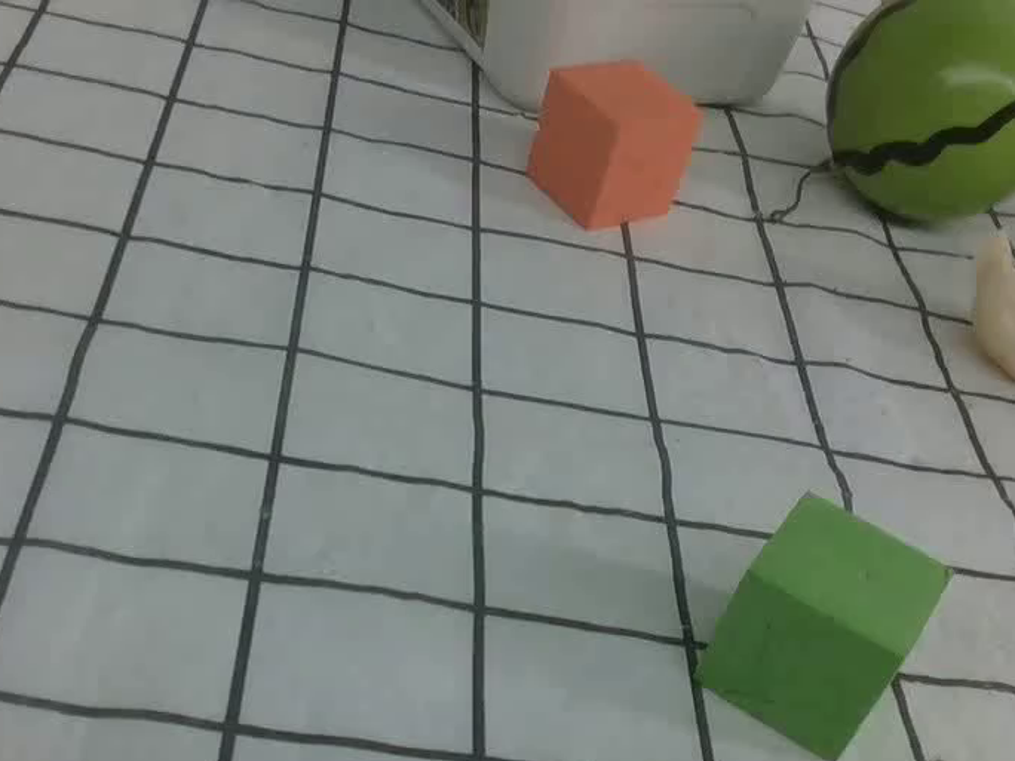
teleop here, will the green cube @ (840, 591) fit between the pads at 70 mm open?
Yes.

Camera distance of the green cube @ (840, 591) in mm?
270

